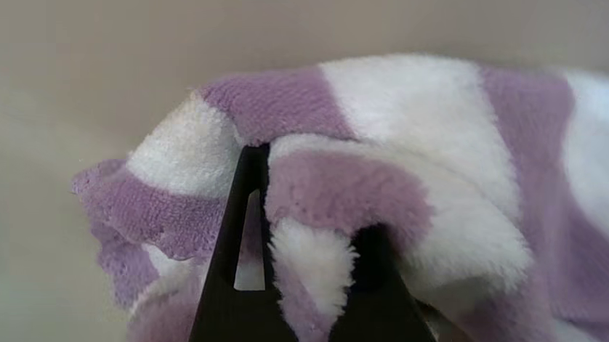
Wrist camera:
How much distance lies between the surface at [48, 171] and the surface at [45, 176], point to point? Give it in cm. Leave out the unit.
0.2
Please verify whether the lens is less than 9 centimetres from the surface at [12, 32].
no
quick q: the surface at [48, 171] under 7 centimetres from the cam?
no
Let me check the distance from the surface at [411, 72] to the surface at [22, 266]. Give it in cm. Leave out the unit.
14.2
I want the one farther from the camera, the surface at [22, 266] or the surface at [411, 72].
surface at [22, 266]
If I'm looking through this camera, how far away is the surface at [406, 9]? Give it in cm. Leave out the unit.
13.6
